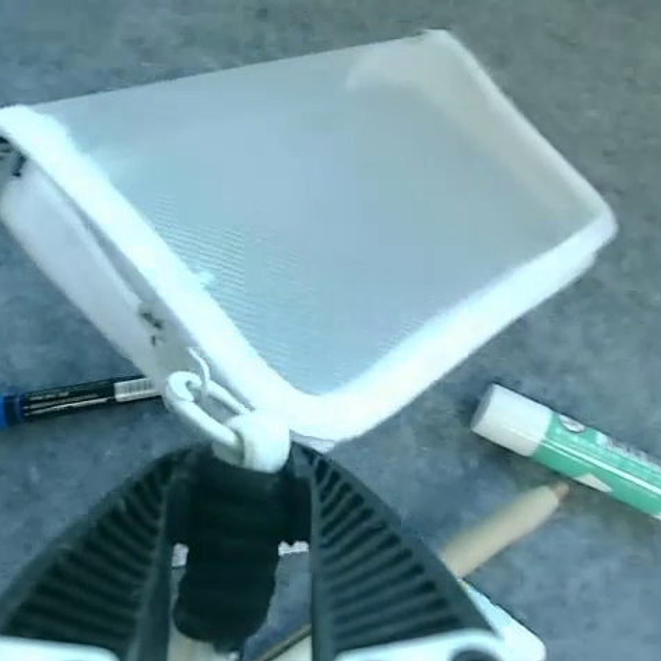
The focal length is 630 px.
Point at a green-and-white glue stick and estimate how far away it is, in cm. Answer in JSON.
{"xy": [596, 459], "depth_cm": 22.1}
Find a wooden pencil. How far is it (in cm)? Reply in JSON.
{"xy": [505, 528], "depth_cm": 21.2}
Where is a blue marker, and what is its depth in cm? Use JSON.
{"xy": [17, 408], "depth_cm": 22.9}
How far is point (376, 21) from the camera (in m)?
0.309
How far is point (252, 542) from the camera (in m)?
0.110
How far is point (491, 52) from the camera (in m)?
0.306
